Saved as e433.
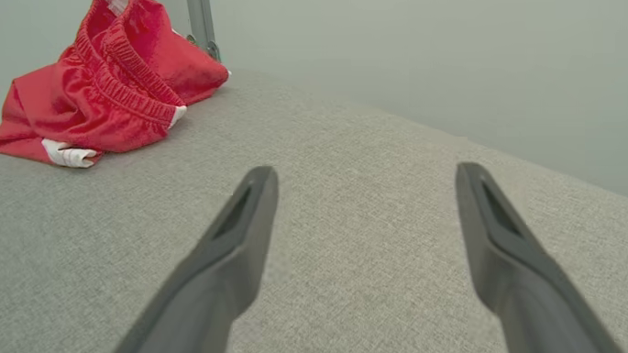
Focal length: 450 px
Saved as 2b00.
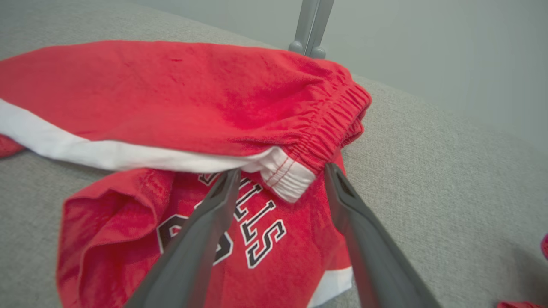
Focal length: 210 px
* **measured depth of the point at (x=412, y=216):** 0.145 metres
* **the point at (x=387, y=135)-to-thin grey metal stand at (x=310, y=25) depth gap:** 0.294 metres
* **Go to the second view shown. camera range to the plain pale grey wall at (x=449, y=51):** 0.447 metres
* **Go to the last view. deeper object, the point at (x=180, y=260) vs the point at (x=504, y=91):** The point at (x=504, y=91)
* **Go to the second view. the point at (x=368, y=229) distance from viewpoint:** 0.072 metres
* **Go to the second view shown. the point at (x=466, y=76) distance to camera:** 0.475 metres
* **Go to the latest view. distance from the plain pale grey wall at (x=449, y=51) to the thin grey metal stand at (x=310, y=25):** 0.313 metres
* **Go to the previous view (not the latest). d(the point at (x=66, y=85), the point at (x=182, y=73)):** 0.106 metres
